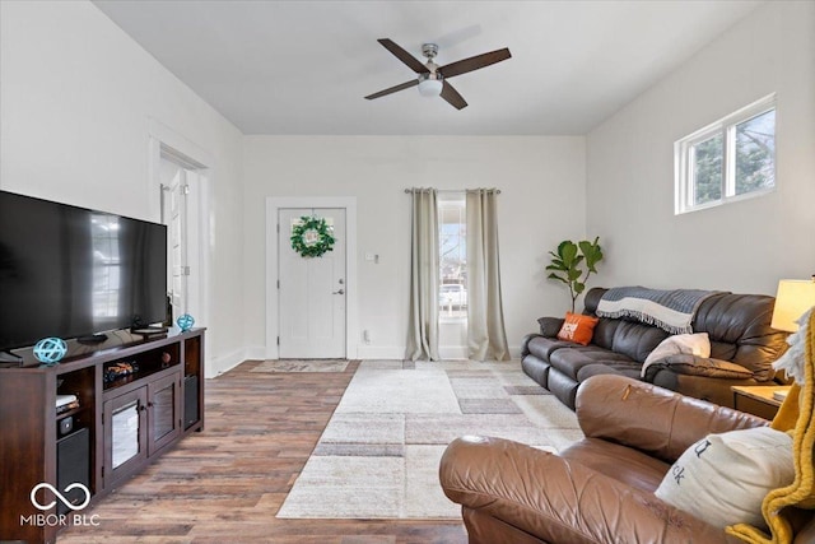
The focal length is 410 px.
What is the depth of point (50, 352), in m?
1.758
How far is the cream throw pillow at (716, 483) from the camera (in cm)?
87.9
